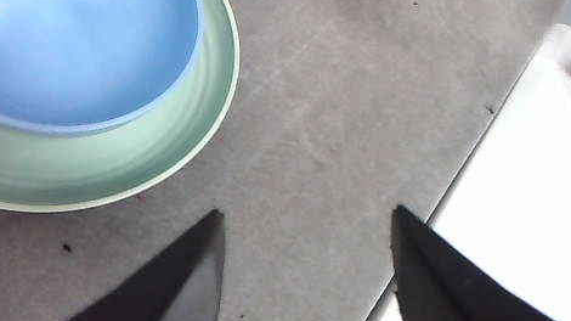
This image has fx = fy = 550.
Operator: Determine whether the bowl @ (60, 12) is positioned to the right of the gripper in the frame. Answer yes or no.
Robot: No.
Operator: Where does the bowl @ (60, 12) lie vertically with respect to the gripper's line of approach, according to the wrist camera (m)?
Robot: 0.002 meters up.
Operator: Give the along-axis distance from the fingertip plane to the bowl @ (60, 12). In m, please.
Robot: About 0.210 meters.
